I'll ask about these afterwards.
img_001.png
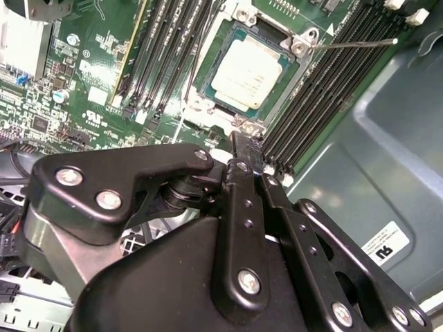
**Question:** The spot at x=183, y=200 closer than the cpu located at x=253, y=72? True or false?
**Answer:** true

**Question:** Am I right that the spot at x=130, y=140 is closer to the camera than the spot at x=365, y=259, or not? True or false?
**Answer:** false

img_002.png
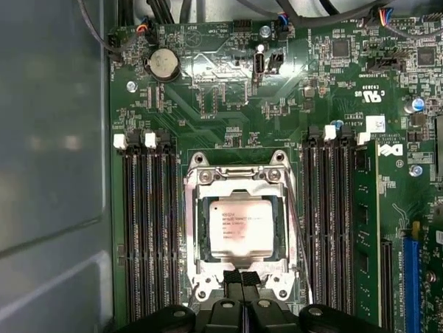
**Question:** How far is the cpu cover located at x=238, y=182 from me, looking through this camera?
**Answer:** 195mm

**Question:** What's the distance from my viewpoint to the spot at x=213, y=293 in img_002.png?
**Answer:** 196mm

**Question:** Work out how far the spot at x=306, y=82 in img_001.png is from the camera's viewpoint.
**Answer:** 211mm

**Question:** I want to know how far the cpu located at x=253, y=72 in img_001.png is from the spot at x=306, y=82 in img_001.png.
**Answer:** 45mm

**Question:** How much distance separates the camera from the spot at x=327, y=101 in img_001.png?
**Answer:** 219mm

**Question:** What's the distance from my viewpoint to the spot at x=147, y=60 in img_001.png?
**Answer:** 199mm

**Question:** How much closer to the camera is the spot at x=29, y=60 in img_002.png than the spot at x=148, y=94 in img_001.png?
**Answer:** 81mm

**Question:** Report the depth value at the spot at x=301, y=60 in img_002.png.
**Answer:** 202mm

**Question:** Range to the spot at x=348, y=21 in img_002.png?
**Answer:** 201mm

